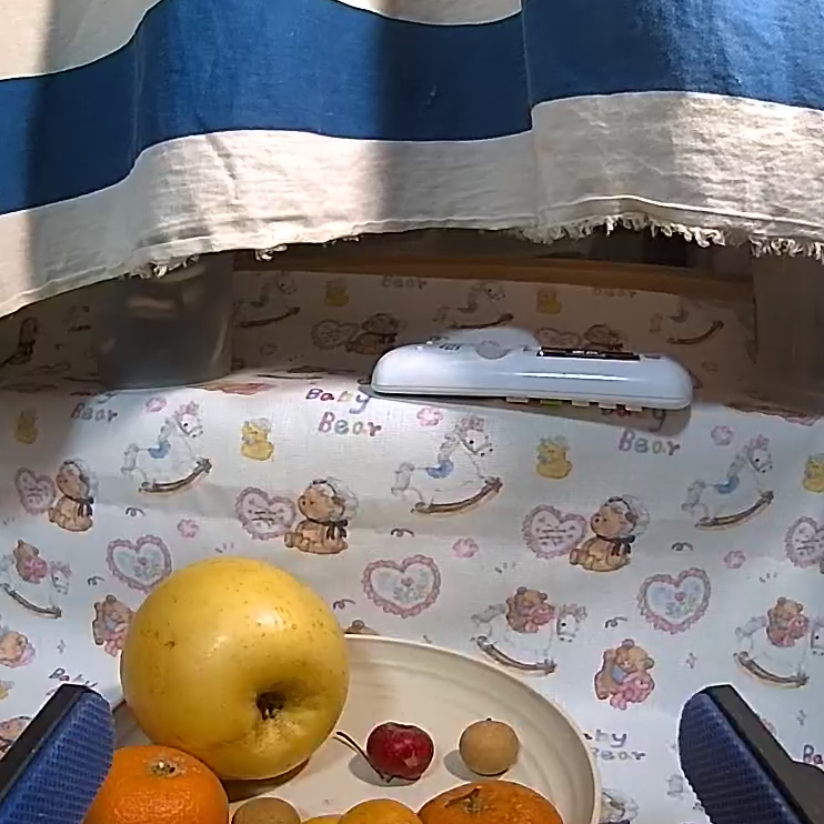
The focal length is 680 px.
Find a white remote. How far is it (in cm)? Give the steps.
Pixel: (530, 382)
Edges: (380, 358), (691, 376)
Size in the image = sqrt((691 - 380)^2 + (376 - 358)^2) = 312 px
Physical size ≈ 13.6 cm
Distance = focal length * physical size / size in the image = 680 * 13.6 / 312 = 29.6 cm
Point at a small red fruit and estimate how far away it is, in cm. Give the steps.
Pixel: (400, 749)
Edges: (366, 745), (432, 756)
Size in the image = sqrt((432 - 366)^2 + (756 - 745)^2) = 67 px
Physical size ≈ 2.6 cm
Distance = focal length * physical size / size in the image = 680 * 2.6 / 67 = 26.4 cm
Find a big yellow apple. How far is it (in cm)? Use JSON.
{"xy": [235, 665], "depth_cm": 21.8}
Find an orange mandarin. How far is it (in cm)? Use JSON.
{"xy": [156, 812], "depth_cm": 18.5}
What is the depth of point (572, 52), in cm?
21.3
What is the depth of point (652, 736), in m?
0.288
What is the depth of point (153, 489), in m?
0.316
